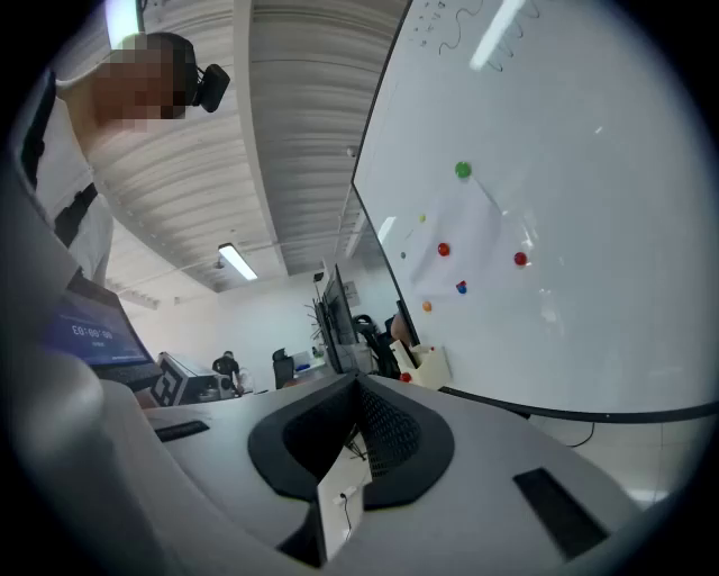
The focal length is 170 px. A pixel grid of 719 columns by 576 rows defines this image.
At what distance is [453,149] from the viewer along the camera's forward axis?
0.841 feet

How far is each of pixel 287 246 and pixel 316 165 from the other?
1710 millimetres

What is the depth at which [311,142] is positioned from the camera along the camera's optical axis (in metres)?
1.418

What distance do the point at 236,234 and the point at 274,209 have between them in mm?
778

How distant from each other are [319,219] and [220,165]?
64.86 inches

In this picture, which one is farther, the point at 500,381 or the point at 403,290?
the point at 403,290

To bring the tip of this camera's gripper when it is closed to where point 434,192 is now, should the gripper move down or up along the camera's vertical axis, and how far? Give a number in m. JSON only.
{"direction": "up", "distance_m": 0.264}

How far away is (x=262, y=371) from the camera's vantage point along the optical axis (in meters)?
2.910

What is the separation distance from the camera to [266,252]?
2.902 meters

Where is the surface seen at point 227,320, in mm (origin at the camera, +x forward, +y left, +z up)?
(3121, 2838, -762)

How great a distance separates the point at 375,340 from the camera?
6.373 feet

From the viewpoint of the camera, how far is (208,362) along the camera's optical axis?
2675 mm

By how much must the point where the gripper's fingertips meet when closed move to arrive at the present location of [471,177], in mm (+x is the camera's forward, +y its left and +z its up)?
(142, -214, 251)

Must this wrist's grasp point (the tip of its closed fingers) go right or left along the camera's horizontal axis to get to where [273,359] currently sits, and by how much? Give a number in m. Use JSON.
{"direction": "left", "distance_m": 1.292}

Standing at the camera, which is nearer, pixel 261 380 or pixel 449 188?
pixel 449 188

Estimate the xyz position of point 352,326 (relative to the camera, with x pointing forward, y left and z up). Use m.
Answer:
(1.385, 0.052, -0.347)

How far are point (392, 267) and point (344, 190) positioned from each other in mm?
2099

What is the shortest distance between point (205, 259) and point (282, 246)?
4.814 feet

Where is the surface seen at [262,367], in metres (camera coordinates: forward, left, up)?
(2.945, 1.920, -1.646)

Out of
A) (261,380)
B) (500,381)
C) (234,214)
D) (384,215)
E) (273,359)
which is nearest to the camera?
(500,381)

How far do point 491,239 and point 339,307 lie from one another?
4.599ft

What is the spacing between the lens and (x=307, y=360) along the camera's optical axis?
2398mm

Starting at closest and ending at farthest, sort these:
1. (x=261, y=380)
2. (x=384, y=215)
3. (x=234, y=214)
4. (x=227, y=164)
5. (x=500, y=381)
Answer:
(x=500, y=381), (x=384, y=215), (x=227, y=164), (x=234, y=214), (x=261, y=380)

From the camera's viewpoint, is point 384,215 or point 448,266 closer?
point 448,266

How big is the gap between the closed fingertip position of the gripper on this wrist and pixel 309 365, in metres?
2.633

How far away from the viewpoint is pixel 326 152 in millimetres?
1590

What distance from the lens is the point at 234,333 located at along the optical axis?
3057 mm
